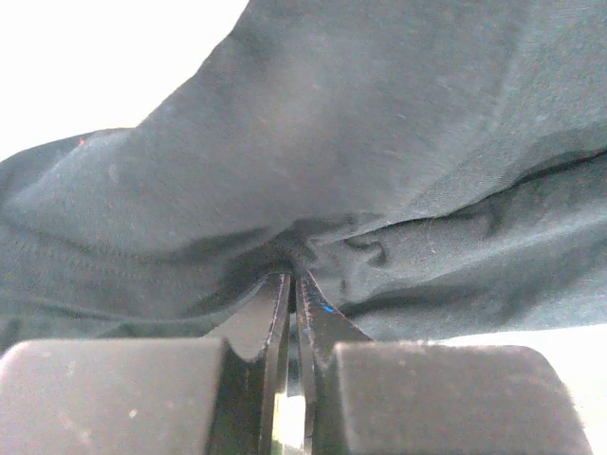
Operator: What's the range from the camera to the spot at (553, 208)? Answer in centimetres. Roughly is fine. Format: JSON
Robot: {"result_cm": 14}
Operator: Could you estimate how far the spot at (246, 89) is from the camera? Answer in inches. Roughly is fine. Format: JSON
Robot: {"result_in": 5}
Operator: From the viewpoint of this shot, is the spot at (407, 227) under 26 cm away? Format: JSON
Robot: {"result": true}
